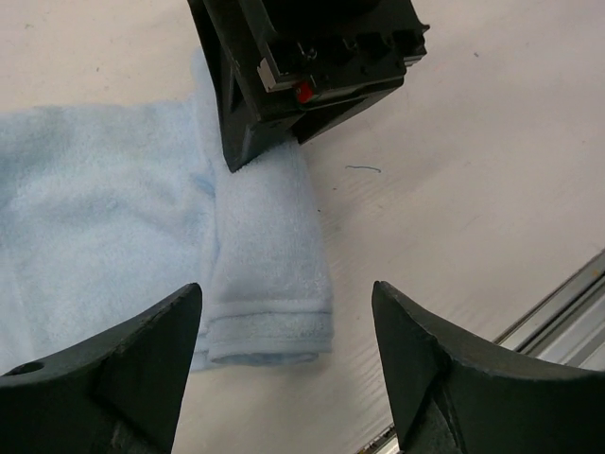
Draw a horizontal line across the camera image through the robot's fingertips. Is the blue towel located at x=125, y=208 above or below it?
above

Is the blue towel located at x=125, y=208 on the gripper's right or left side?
left

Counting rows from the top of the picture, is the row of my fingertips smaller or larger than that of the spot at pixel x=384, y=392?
smaller

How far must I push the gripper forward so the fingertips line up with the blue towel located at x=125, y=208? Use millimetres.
approx. 73 millimetres

